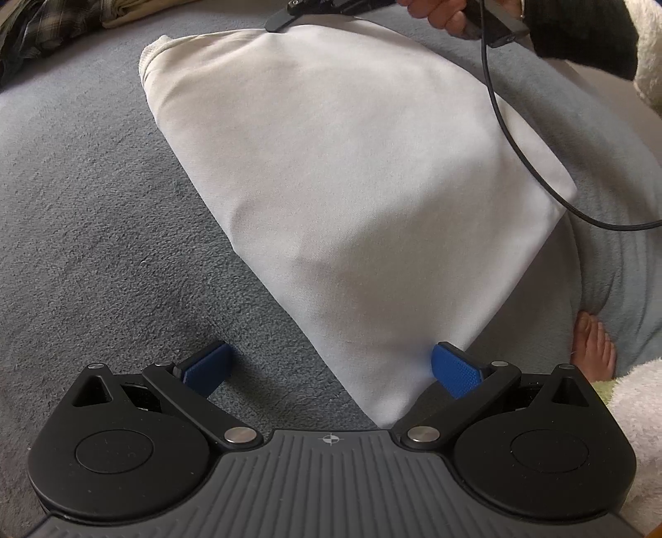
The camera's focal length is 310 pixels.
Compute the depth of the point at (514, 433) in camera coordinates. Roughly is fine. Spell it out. Six centimetres
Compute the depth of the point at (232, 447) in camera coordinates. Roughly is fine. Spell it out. Six centimetres
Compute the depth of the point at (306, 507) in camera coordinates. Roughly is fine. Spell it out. Four centimetres
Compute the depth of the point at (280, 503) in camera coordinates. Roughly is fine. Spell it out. Four centimetres
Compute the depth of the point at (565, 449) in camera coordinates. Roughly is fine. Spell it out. Five centimetres
